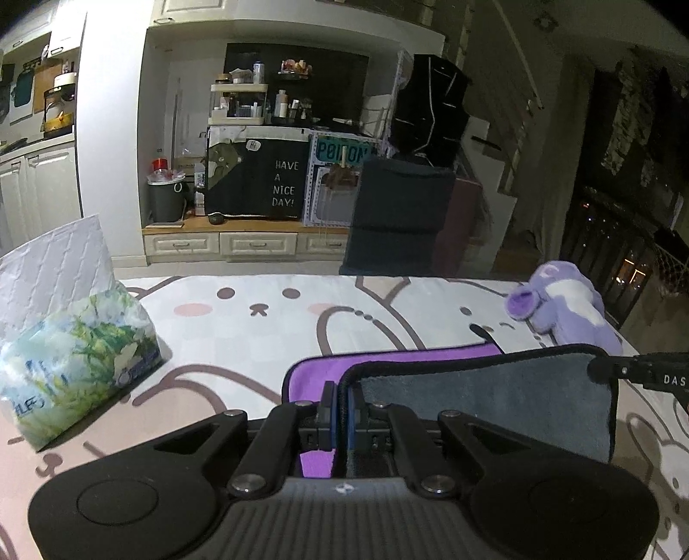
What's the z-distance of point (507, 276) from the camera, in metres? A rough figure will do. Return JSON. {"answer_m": 2.5}
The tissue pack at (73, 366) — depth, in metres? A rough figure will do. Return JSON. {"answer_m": 0.2}
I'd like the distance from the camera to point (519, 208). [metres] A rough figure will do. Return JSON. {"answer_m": 2.6}
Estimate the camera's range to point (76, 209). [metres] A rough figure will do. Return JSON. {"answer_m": 1.4}
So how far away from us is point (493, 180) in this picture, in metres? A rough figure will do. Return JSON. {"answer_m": 2.0}
